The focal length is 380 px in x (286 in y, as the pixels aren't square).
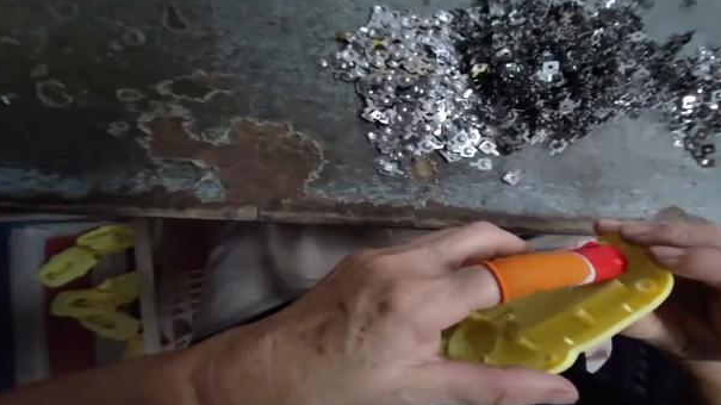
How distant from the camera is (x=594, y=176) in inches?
8.80

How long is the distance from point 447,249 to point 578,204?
127mm

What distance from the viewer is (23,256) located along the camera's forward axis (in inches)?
39.63

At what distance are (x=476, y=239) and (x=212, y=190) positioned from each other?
0.520 ft

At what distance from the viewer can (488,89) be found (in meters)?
0.226

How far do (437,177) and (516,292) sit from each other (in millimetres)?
126

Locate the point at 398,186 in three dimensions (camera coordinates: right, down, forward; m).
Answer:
(0.024, -0.012, 0.236)

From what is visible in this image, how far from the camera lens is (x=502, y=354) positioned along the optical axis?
160mm

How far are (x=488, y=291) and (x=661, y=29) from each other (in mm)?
286

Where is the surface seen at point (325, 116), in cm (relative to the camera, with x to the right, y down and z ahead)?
(-1.8, -6.7, 25.0)

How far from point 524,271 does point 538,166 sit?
0.433 feet

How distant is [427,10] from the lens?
0.256 m

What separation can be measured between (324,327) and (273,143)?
15.4 cm

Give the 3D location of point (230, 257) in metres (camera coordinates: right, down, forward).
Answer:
(-0.111, 0.067, 0.386)

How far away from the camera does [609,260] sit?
13.8cm

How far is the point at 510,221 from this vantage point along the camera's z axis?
22.3 centimetres

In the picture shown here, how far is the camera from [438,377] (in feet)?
0.432

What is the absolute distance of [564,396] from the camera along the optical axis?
122mm
